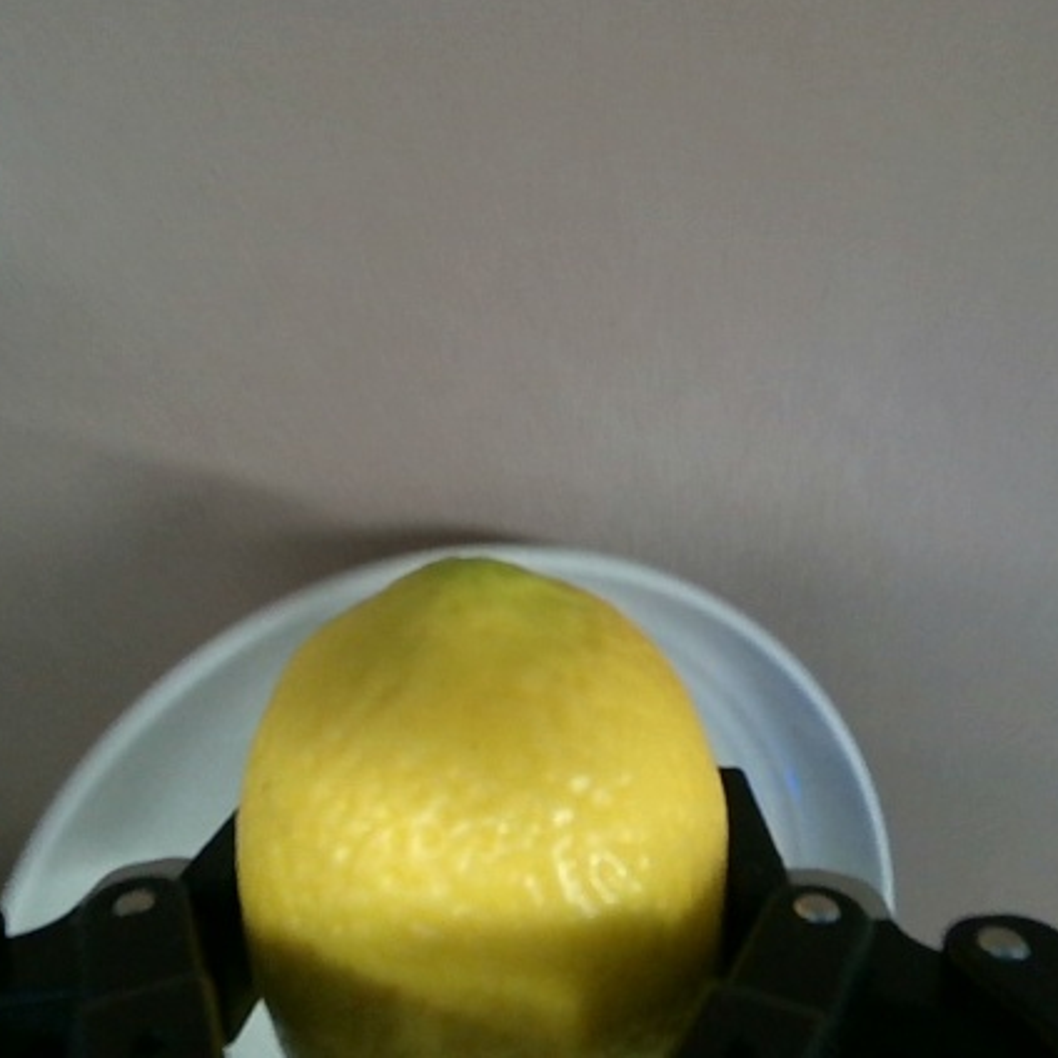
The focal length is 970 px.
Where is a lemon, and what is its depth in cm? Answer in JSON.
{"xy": [480, 834], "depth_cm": 10.2}
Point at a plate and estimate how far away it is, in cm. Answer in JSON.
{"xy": [153, 789], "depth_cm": 18.0}
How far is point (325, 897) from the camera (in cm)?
10.3
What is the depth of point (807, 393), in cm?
23.3
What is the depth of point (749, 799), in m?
0.143
